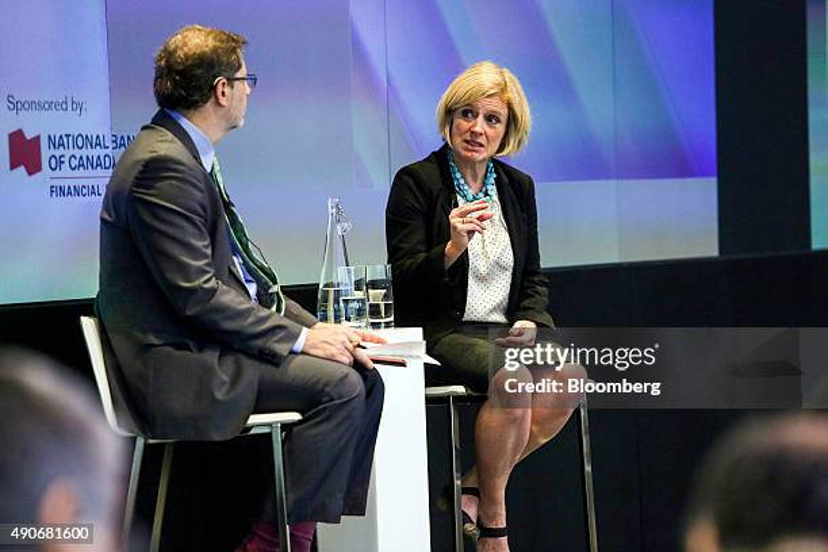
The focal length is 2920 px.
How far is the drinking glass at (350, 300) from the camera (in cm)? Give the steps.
Edges: (350, 266), (354, 327)
True span ≈ 16.4 cm
Apparent span = √((354 − 350)² + (327 − 266)²) = 61 px
Distance from the camera = focal length × true span / apparent span = 2920 × 16.4 / 61 = 785.0 cm
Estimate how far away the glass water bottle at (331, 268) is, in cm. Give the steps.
Edges: (339, 199), (326, 322)
True span ≈ 33.6 cm
Apparent span = √((339 − 326)² + (322 − 199)²) = 124 px
Distance from the camera = focal length × true span / apparent span = 2920 × 33.6 / 124 = 791.2 cm
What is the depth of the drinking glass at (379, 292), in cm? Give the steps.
Edges: (377, 264), (381, 328)
True span ≈ 17.2 cm
Apparent span = √((381 − 377)² + (328 − 264)²) = 64 px
Distance from the camera = focal length × true span / apparent span = 2920 × 17.2 / 64 = 784.8 cm
